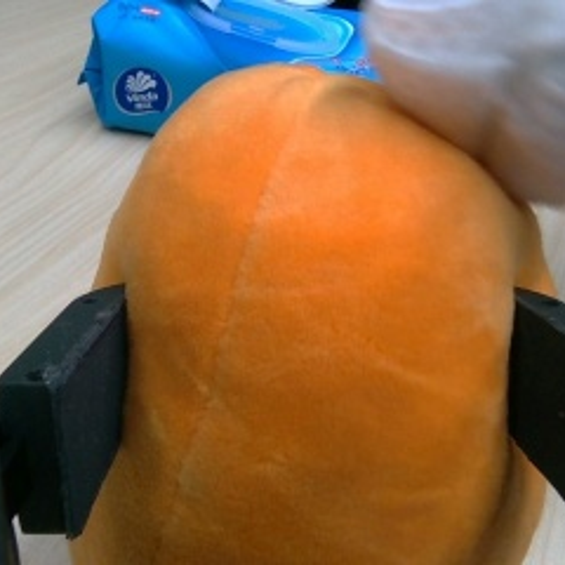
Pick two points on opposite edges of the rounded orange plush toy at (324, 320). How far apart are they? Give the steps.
Physical size ~ 6.3 cm
Opposite edges: (127, 311), (508, 330)
Size in pixels = sqrt((508 - 127)**2 + (330 - 311)**2) = 381 px
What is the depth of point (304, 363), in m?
0.073
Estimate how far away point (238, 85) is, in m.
0.087
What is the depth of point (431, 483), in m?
0.075
